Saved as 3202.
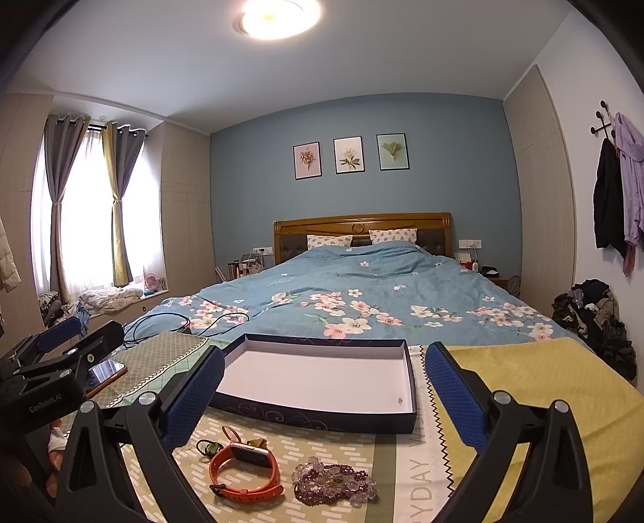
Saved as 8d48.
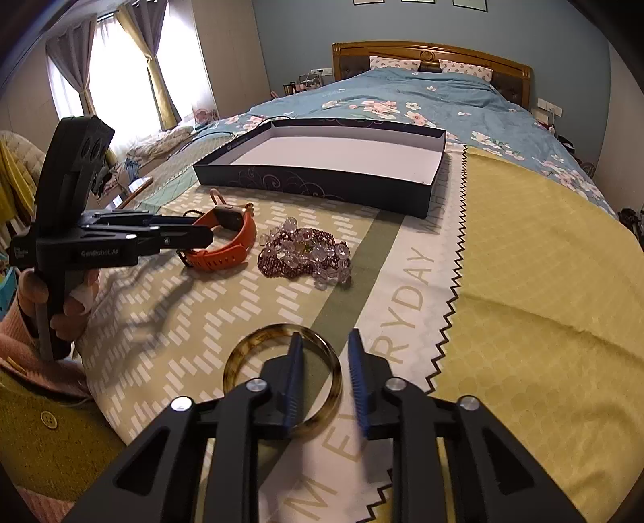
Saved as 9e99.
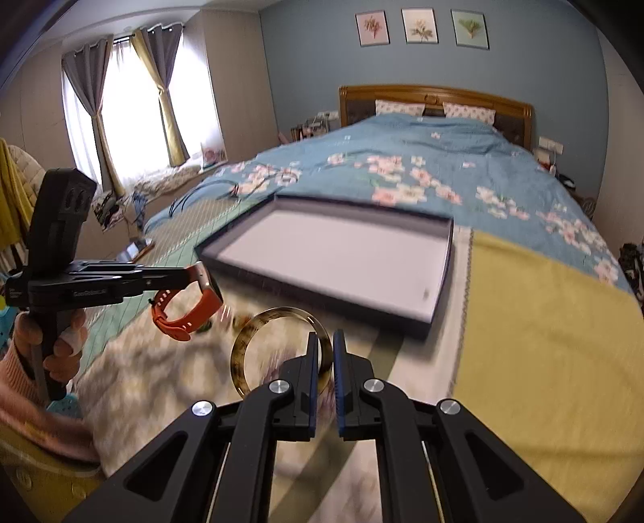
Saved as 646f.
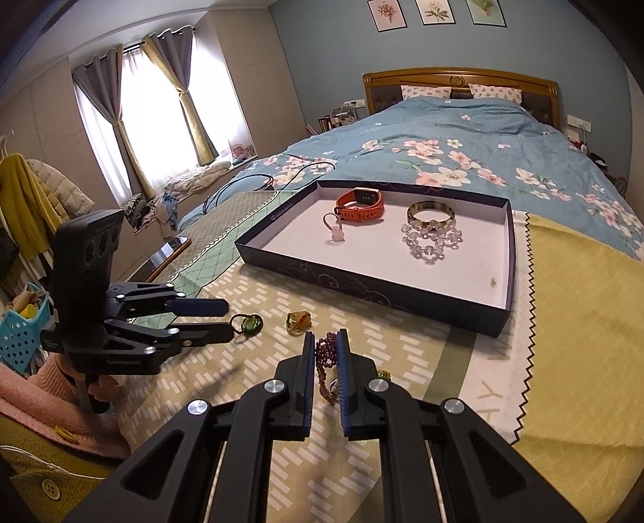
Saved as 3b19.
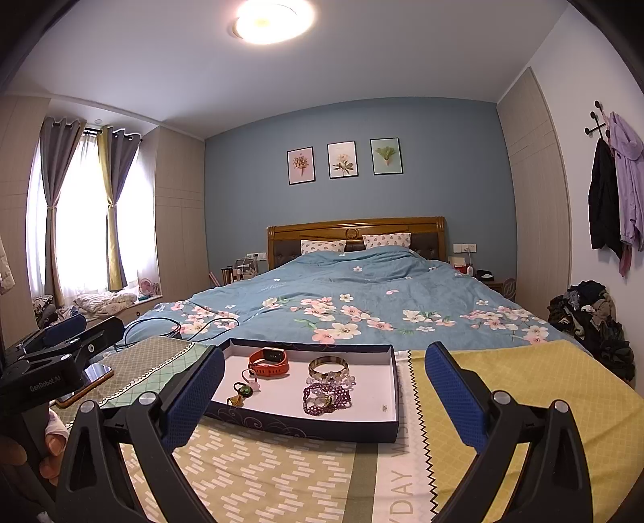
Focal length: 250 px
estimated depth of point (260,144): 8.3 feet
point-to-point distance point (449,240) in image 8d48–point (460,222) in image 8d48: 0.1 feet
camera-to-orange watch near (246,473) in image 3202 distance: 0.6 feet
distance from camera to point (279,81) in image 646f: 7.0 feet
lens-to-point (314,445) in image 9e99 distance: 0.5 feet
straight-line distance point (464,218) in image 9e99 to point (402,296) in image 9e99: 1.2 feet
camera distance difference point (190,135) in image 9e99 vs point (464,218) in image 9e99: 5.2 feet
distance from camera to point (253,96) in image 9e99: 7.1 feet
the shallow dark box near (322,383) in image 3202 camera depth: 1.1 feet
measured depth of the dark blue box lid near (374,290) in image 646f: 0.7 feet
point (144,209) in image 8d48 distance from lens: 1.0 feet
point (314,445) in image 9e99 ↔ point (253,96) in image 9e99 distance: 10.1 feet
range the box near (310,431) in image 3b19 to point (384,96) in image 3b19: 9.5 feet
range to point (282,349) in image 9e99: 0.7 feet
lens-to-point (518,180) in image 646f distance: 1.7 feet
